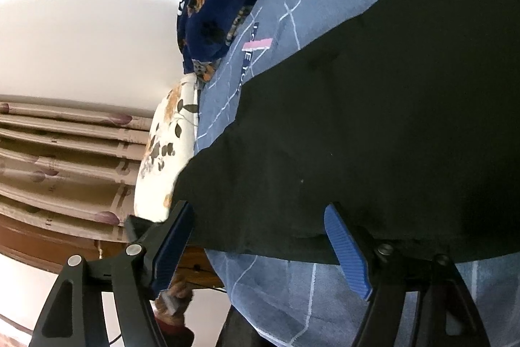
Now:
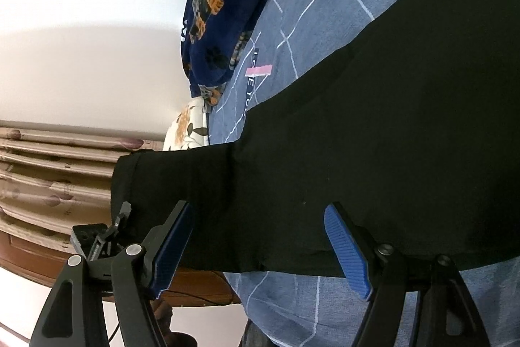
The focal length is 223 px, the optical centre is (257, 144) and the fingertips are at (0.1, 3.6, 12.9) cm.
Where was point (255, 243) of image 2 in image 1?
[246, 226]
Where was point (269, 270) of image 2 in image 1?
[258, 255]
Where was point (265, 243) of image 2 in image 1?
[256, 226]
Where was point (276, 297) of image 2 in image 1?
[265, 284]
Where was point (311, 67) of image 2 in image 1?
[315, 38]
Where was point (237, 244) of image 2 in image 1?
[227, 227]
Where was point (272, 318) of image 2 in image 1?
[260, 306]
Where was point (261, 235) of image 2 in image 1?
[251, 215]
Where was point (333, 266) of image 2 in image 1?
[329, 253]
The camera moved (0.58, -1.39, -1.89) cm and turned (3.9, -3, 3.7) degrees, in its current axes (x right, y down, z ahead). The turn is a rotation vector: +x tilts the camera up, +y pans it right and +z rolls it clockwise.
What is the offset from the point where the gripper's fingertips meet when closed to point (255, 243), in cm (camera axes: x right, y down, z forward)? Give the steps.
Same point in image 1: (246, 226)
Lens distortion: small
Without the rotation = (246, 226) rotated by (-3.9, 3, -3.7) degrees = (263, 244)
Shift in x = 263 − 255 = 8 px, too small to triangulate
Depth by eye ≈ 25.8 cm
Right of the camera ≈ -0.2 cm
Down from the camera ≈ 12.3 cm
Offset = (right, down, depth) − fingertips = (-0.2, 12.3, 25.8) − (0.1, 3.6, 12.9) = (-0.3, 8.7, 12.9) cm
Between the fingers? no
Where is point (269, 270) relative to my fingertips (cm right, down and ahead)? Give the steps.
Same point in image 1: (258, 255)
Lens distortion: too large to triangulate
Depth by eye ≈ 24.1 cm
Right of the camera ≈ 1.5 cm
Down from the camera ≈ 15.4 cm
Offset = (right, down, depth) − fingertips = (1.5, 15.4, 24.1) − (0.1, 3.6, 12.9) = (1.4, 11.8, 11.2) cm
Between the fingers? no
